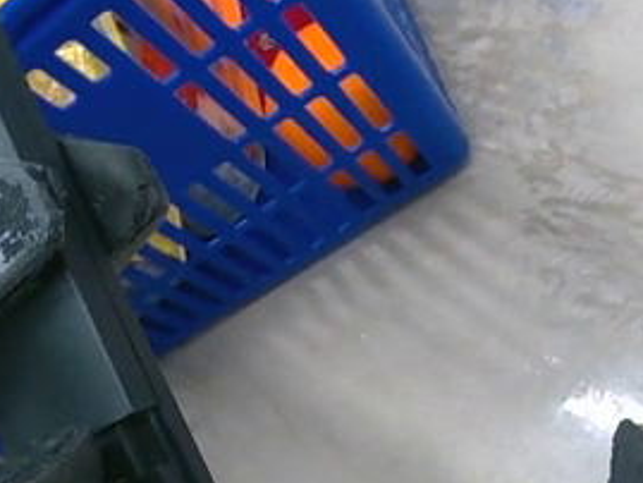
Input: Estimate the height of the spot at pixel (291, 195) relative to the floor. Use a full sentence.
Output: Relative to the floor, the height of the spot at pixel (291, 195) is 5.7 centimeters.
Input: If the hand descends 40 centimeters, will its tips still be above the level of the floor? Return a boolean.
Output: False.
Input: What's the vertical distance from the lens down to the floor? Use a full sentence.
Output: The camera is 32.9 centimeters above the floor.
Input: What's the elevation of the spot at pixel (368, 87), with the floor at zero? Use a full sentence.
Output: Relative to the floor, the height of the spot at pixel (368, 87) is 8.0 centimeters.
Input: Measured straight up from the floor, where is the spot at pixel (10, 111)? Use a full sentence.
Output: Measured up from the floor, the spot at pixel (10, 111) is at 25.4 centimeters.
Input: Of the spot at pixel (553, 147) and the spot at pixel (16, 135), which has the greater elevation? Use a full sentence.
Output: Of the spot at pixel (553, 147) and the spot at pixel (16, 135), the spot at pixel (16, 135) is higher.
